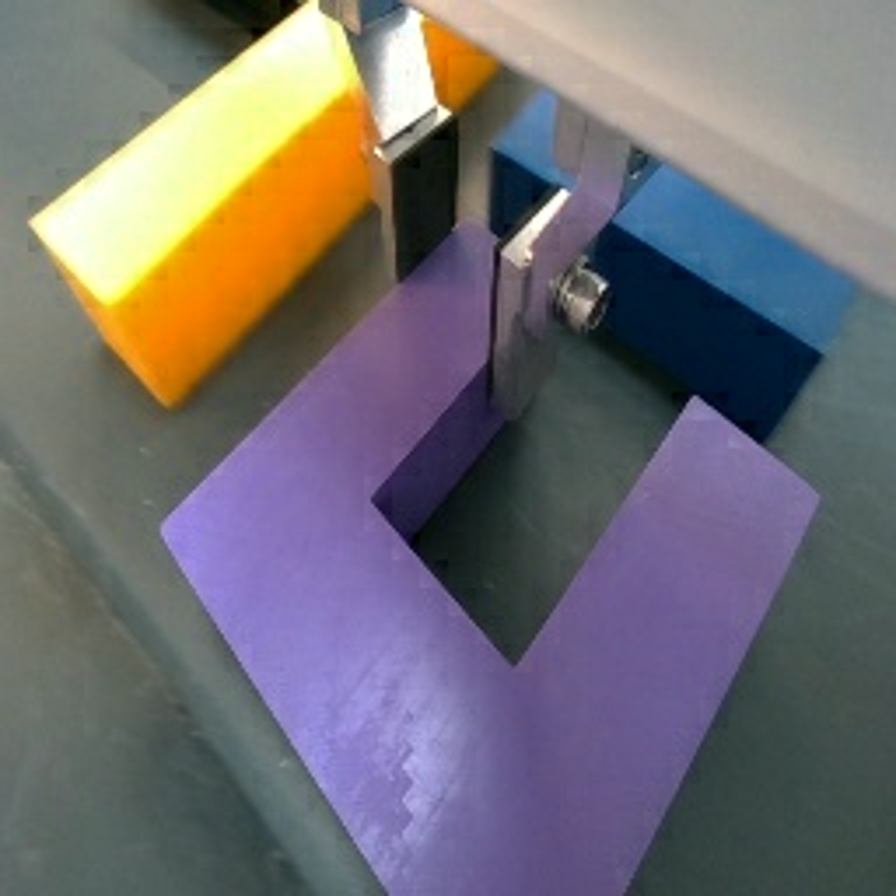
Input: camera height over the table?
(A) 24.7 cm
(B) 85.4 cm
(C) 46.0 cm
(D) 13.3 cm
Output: D
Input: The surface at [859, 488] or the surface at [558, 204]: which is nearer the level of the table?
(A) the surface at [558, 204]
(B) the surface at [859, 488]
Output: B
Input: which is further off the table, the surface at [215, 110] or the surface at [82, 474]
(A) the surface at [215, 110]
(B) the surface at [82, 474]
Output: A
